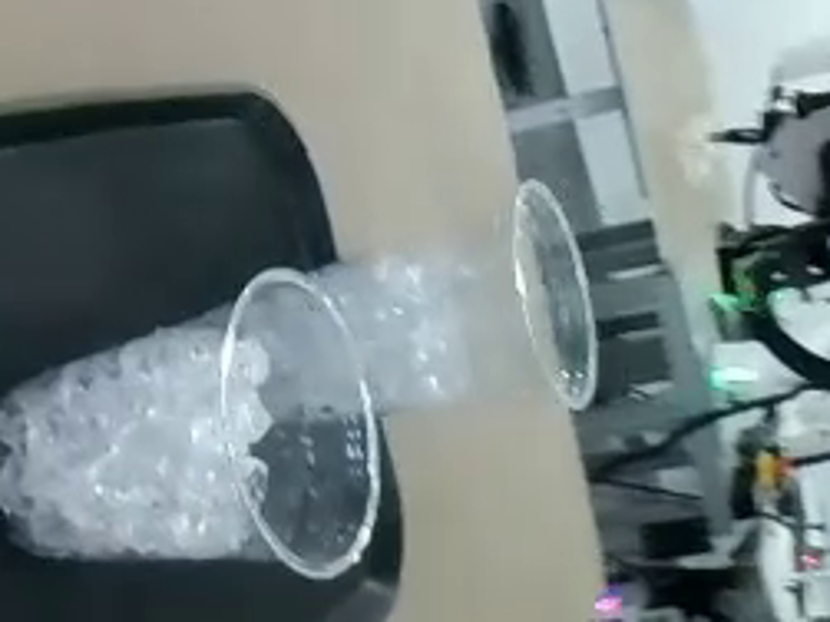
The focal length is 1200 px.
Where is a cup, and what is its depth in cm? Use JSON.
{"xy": [213, 435], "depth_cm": 31.7}
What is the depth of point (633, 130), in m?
2.174
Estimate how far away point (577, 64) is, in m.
3.745
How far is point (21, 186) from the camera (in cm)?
38.6
